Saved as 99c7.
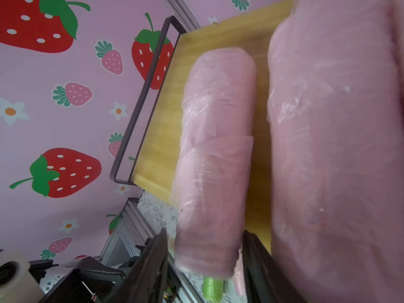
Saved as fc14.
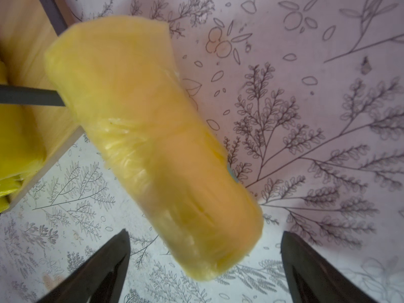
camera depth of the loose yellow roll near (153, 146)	8.1 centimeters
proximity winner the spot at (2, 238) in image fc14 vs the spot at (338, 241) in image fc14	the spot at (338, 241) in image fc14
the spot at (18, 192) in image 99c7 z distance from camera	50.3 centimeters
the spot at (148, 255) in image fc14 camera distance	16.2 centimeters
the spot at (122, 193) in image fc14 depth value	16.1 centimeters
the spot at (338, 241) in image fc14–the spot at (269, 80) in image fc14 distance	9.5 centimeters
